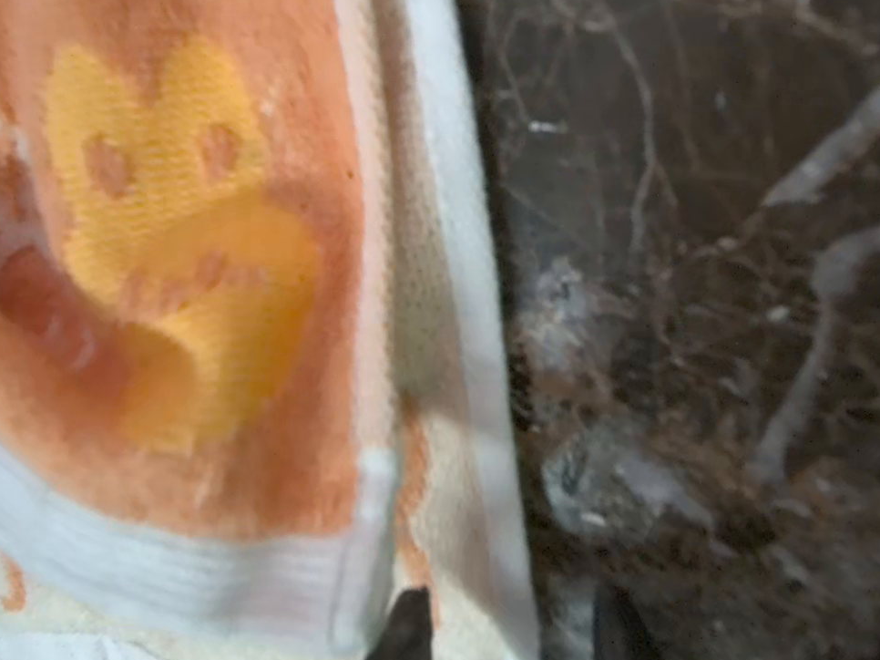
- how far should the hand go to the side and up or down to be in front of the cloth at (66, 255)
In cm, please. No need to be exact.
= 7 to the left, 5 up
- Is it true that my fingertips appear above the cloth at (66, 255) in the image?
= no
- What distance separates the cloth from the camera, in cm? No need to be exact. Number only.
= 10
